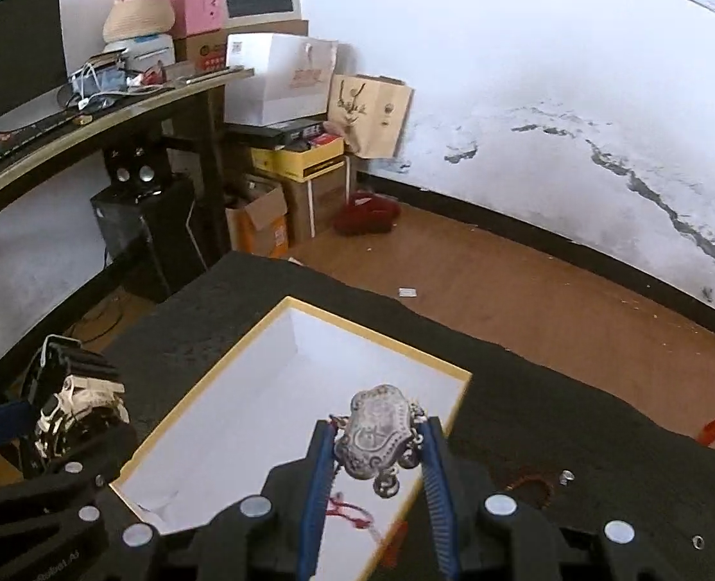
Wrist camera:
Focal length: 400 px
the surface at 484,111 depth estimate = 139.4 centimeters
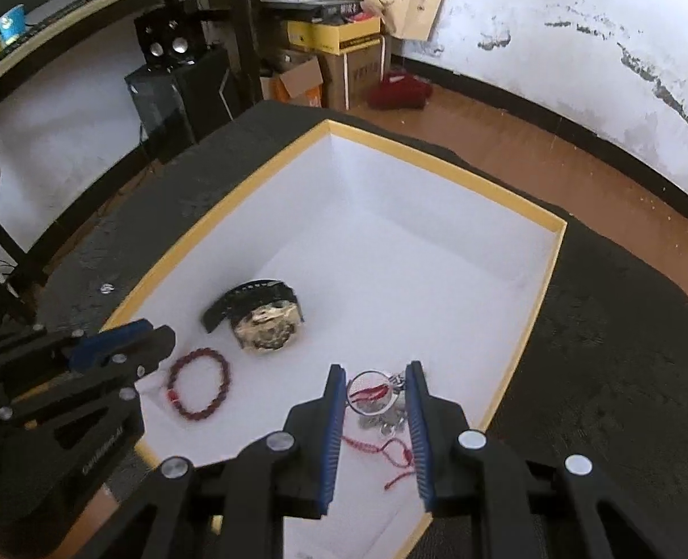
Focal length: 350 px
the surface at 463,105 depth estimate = 134.6 centimeters
